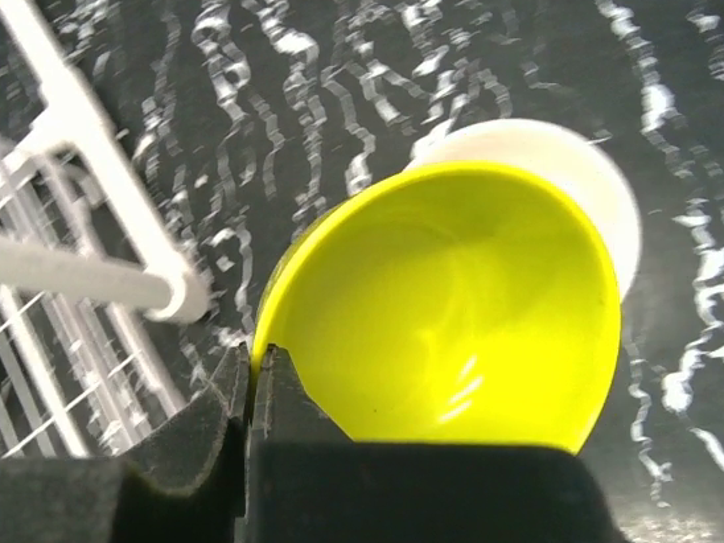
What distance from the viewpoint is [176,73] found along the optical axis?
446 millimetres

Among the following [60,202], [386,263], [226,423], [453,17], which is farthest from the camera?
[60,202]

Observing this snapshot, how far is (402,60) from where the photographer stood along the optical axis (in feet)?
1.312

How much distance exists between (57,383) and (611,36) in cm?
44.4

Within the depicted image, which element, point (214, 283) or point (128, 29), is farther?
point (128, 29)

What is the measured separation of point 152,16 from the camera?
460 mm

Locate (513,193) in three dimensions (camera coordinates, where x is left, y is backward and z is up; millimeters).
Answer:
(-40, -163, 21)

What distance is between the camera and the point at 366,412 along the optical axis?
0.191 metres

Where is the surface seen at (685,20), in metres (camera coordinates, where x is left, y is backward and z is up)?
(-0.184, -0.360, 0.144)

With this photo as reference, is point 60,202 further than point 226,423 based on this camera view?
Yes

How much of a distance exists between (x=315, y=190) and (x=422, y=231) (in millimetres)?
228

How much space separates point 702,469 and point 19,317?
465 millimetres

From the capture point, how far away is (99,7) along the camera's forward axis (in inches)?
18.76

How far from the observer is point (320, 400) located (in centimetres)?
18.1

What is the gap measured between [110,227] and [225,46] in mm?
168

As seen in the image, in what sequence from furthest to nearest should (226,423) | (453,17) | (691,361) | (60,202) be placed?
(60,202) → (453,17) → (691,361) → (226,423)

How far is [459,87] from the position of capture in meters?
0.386

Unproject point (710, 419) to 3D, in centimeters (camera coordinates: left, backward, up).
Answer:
(-18.2, -32.4, -7.9)

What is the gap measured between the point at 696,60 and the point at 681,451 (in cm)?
21.9

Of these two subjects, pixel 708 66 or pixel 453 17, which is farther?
pixel 453 17

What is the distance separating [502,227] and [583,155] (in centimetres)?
12.0

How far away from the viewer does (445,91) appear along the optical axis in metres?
0.388

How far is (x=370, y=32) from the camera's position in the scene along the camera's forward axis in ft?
1.340
